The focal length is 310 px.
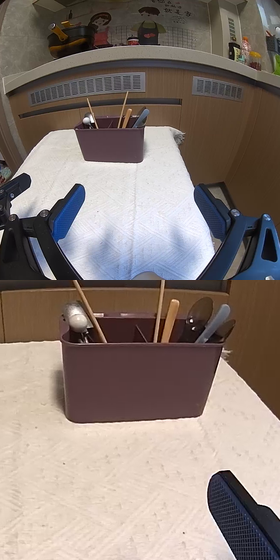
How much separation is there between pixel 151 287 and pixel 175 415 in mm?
272

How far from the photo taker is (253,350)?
673 millimetres

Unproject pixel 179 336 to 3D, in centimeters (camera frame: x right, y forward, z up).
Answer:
(5.3, 38.6, 10.6)

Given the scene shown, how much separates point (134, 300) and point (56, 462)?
1.130 feet

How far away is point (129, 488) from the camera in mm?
293

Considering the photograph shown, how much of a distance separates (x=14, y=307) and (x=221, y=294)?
15.63 inches

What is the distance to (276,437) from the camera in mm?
379

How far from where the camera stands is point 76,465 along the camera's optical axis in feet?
1.00

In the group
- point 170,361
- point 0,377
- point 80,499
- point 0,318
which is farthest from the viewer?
point 0,318

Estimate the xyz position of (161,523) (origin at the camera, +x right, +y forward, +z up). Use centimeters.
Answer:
(2.2, 26.6, -9.3)

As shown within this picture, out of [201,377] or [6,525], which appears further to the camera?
[201,377]

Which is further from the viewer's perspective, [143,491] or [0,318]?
[0,318]

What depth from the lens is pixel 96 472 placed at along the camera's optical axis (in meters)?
0.30

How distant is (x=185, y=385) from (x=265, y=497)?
0.16 meters

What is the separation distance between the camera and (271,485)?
0.31 meters

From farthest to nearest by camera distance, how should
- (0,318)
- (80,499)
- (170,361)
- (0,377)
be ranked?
1. (0,318)
2. (0,377)
3. (170,361)
4. (80,499)

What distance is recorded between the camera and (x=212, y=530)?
0.869ft

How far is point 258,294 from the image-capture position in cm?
58.6

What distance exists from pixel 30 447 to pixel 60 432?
0.135 ft

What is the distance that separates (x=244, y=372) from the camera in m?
0.71

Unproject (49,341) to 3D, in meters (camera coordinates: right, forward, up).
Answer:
(-0.157, 0.508, 0.137)

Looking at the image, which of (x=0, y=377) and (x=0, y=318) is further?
(x=0, y=318)

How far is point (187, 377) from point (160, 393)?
3.6 centimetres
